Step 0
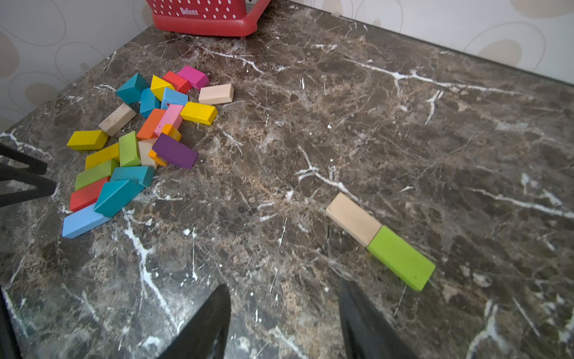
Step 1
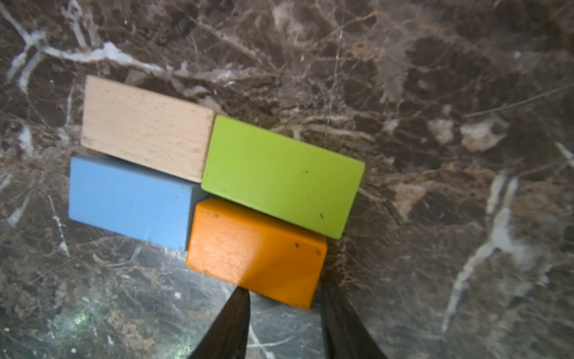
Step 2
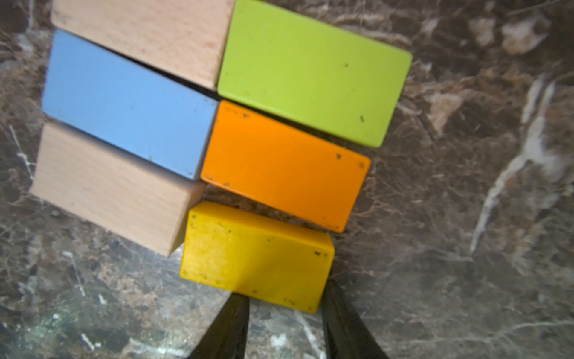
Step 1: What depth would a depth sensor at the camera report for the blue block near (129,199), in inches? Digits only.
3.5
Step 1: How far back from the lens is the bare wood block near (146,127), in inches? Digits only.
3.3
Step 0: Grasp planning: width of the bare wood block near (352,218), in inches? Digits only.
1.3
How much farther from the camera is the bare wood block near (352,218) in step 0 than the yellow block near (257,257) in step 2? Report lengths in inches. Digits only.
6.2
